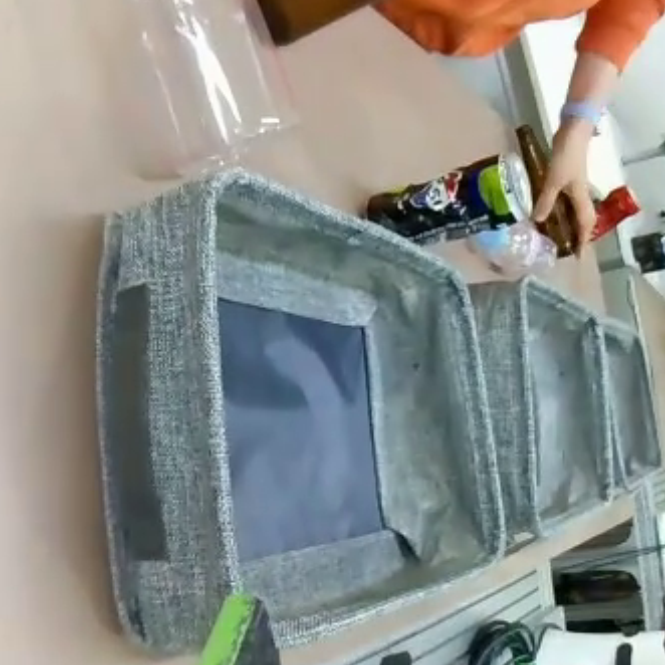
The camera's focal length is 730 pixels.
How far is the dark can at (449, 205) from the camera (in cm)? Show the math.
True size ≈ 4.8 cm
Opposite edges: (441, 175), (456, 232)
Size in pixels = √((456 - 441)² + (232 - 175)²) = 59 px
Depth = focal length × true size / size in pixels = 730 × 4.8 / 59 = 59.4 cm
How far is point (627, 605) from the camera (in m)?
2.301
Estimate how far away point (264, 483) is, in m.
0.433
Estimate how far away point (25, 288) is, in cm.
32.8
